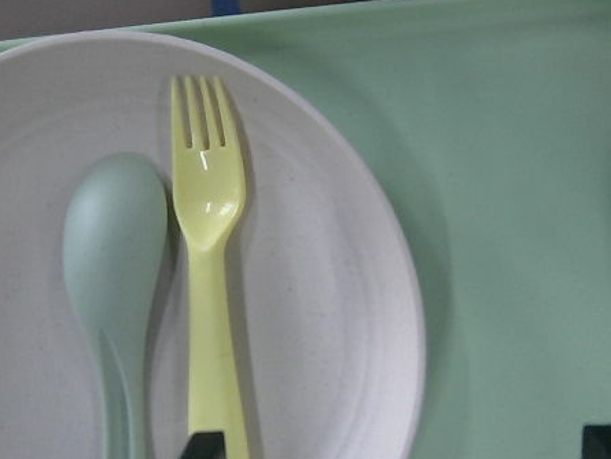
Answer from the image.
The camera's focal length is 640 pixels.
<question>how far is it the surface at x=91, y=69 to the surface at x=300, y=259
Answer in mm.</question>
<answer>95mm</answer>
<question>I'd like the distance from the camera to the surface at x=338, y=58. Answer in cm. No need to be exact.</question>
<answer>23cm</answer>
